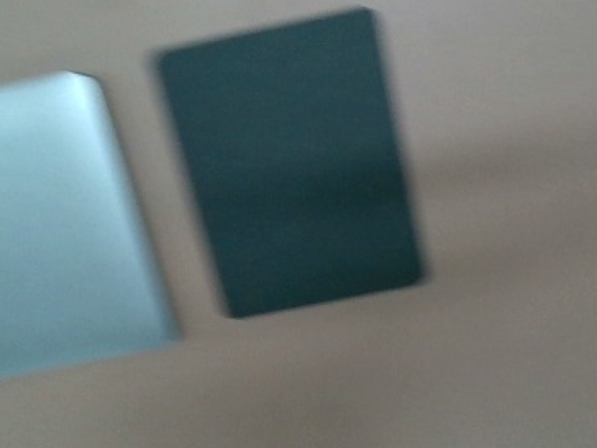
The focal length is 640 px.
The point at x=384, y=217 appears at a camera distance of 475 mm.
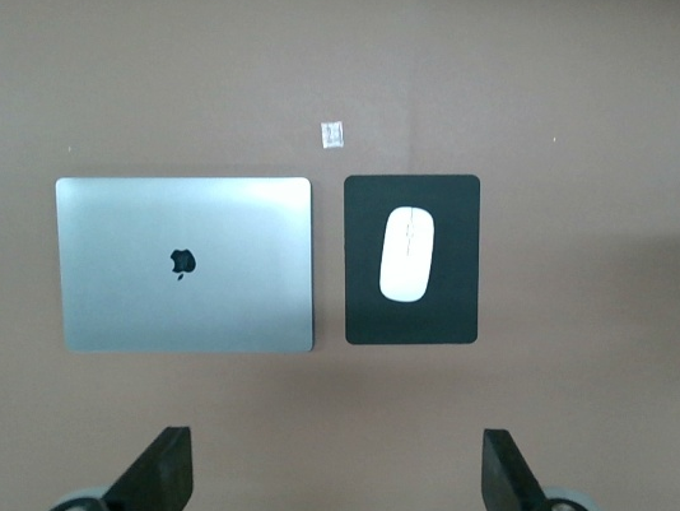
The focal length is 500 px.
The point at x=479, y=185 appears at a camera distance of 585 mm.
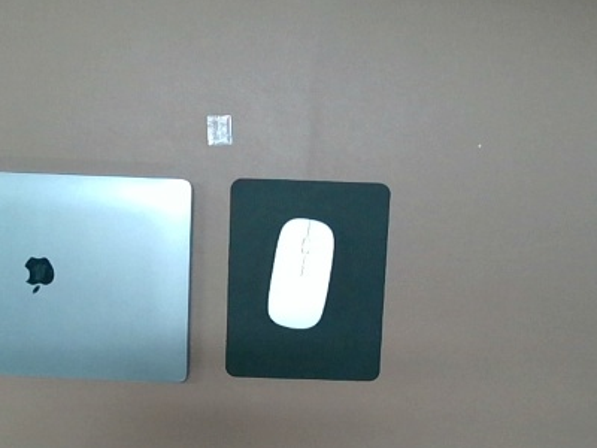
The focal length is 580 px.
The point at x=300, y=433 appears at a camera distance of 606 mm.
